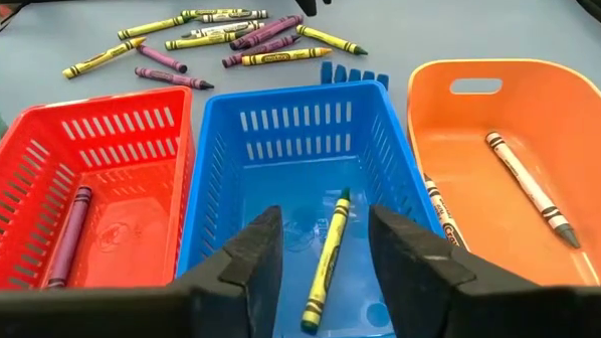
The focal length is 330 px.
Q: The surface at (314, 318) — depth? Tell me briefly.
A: The camera is separated from the surface at (314, 318) by 6.5in.
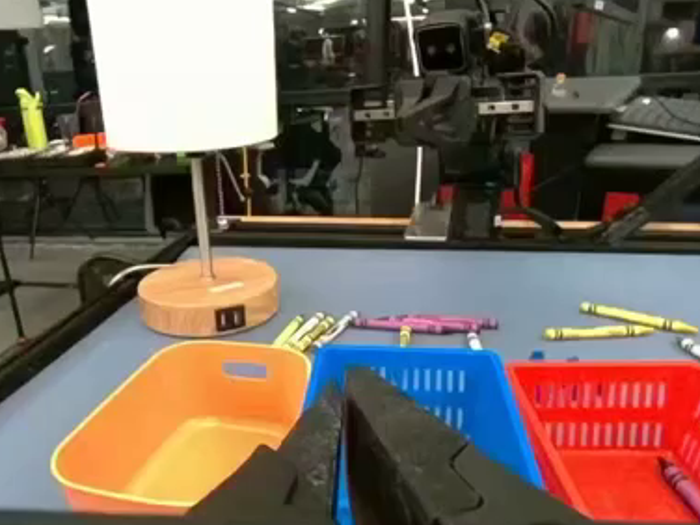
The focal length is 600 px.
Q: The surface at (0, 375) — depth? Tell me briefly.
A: The camera is separated from the surface at (0, 375) by 17.3in.
